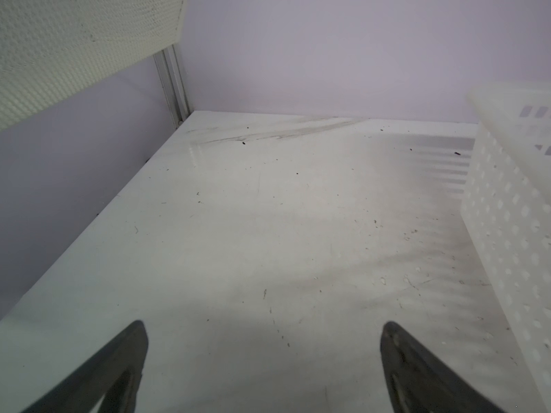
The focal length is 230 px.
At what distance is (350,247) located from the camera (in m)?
0.215

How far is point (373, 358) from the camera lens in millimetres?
158

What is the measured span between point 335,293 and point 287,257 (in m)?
0.048

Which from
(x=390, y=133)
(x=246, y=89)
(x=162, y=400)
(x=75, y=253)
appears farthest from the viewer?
(x=246, y=89)

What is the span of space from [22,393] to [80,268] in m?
0.090

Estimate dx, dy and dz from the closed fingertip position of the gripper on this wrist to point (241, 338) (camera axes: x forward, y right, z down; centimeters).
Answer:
(7.3, -2.0, 3.9)

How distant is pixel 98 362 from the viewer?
0.070 m

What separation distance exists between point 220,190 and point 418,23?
35.1 centimetres

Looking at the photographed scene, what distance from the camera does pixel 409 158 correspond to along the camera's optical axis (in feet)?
1.003

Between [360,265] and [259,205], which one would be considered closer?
[360,265]

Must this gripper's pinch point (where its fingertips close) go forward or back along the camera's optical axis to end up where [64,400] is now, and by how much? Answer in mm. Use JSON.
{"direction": "back", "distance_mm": 37}

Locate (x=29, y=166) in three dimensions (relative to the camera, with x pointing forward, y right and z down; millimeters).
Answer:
(223, -248, -37)

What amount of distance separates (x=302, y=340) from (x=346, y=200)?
0.143 m

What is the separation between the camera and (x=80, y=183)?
10.81 inches

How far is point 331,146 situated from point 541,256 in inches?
9.16

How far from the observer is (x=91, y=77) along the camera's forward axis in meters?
0.148

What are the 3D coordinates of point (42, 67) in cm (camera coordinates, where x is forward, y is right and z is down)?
(11.3, -11.9, -6.6)

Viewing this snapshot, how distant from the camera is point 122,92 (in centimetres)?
32.7

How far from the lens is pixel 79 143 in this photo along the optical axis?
0.892 ft

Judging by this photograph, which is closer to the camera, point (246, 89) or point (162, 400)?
point (162, 400)

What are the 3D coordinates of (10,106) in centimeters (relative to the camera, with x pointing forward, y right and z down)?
(10.8, -13.0, -4.6)

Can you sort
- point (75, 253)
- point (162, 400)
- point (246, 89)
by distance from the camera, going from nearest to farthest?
point (162, 400)
point (75, 253)
point (246, 89)

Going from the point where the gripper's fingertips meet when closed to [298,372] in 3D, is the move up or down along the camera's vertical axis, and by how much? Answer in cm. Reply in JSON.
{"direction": "down", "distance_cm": 5.2}

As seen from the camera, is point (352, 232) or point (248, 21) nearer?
point (352, 232)

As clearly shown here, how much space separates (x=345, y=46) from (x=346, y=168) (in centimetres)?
19.9

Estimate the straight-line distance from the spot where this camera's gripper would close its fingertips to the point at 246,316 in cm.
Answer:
9.0

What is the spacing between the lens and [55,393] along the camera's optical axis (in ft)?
0.196
